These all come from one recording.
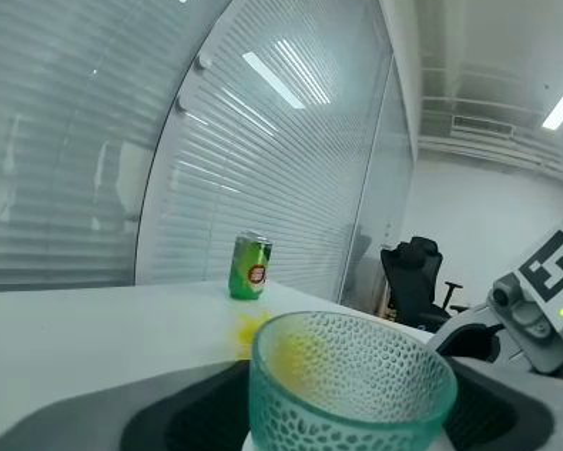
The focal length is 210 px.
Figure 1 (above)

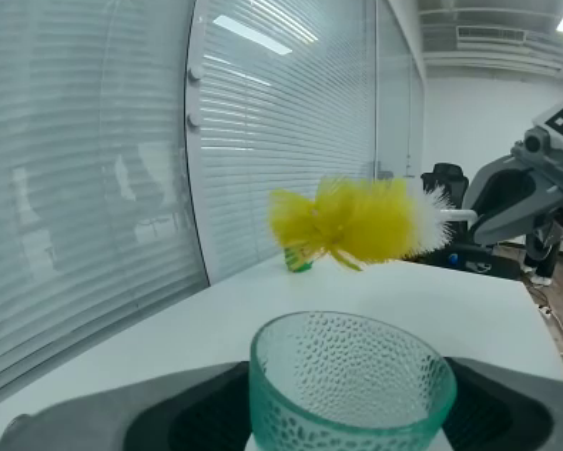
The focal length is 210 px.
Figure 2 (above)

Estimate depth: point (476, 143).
Approximately 2.17 meters.
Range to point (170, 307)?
Approximately 0.38 meters.
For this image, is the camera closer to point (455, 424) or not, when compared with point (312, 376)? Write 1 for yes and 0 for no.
1
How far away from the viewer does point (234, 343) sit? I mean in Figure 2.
Approximately 0.27 meters.
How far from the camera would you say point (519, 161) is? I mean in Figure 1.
Approximately 1.88 meters.
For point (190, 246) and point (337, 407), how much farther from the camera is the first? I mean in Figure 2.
Approximately 0.39 meters.
